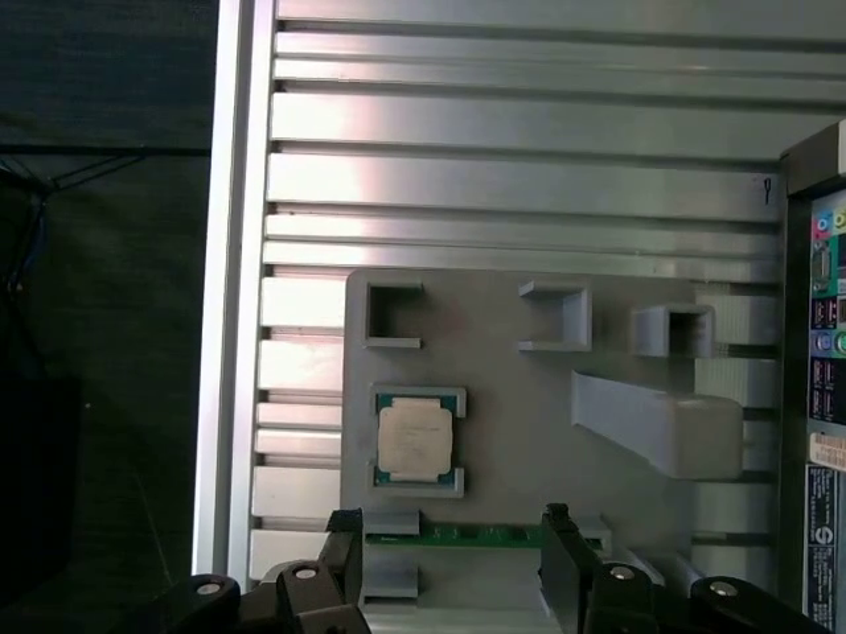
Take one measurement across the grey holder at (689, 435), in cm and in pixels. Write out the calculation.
Physical span ≈ 2.8 cm
Edge pixels: (650, 462), (662, 391)
Apparent span = sqrt((662 - 650)^2 + (462 - 391)^2) = 72 px
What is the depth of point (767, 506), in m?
0.331
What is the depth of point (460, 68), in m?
0.339
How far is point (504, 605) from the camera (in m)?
0.324
